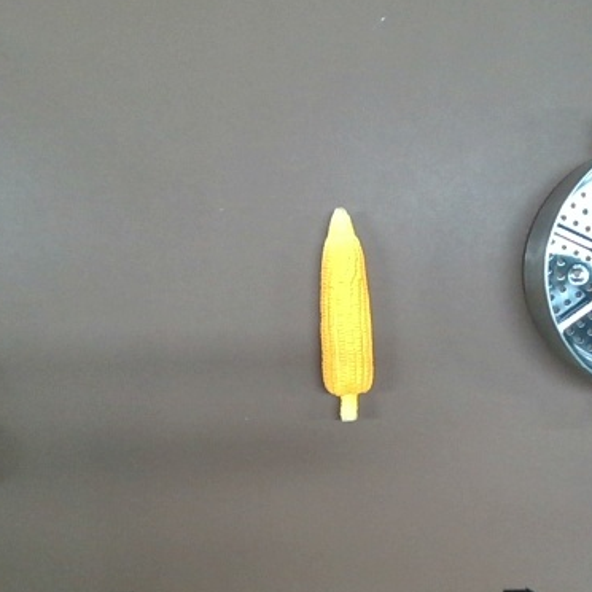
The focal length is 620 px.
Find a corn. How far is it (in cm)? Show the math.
Location: (347, 334)
Endpoints: (340, 209), (350, 420)
Apparent span = √((350 - 340)² + (420 - 209)²) = 211 px
Physical span ≈ 20.8 cm
Depth = focal length × physical span / apparent span = 620 × 20.8 / 211 = 61.1 cm
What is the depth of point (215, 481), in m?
0.659
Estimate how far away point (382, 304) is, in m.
0.621
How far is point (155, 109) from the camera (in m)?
0.590
